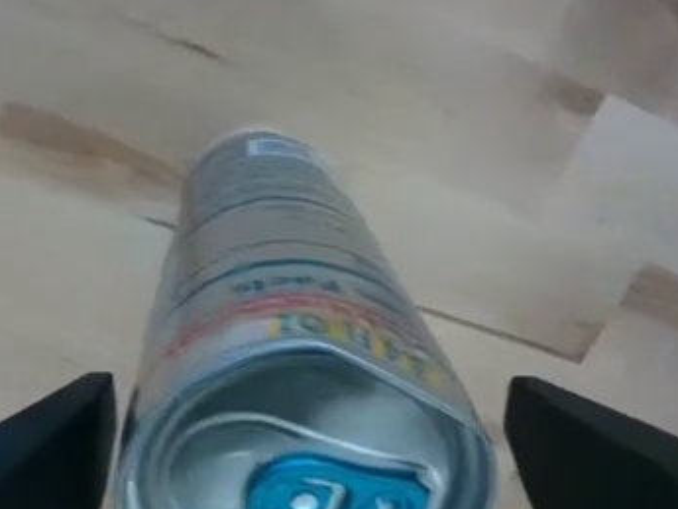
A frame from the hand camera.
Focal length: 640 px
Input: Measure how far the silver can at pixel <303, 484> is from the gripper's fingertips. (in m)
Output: 0.022
